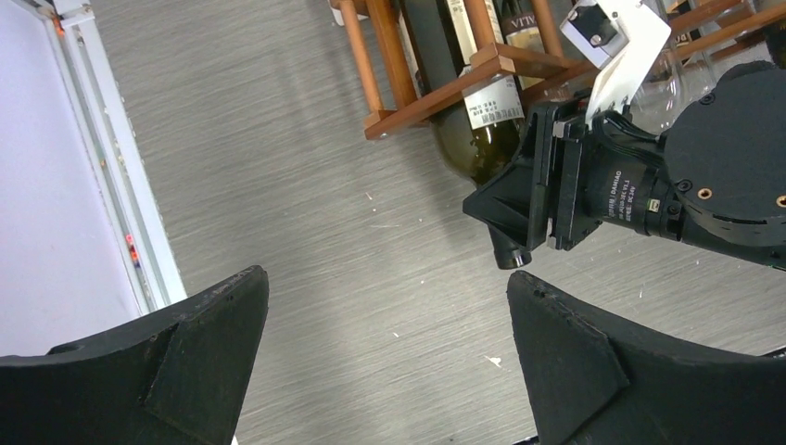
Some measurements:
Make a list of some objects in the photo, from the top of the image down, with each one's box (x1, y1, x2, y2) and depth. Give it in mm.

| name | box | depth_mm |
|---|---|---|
| wooden wine rack | [330, 0, 786, 140] | 246 |
| whiteboard | [0, 1, 141, 356] | 425 |

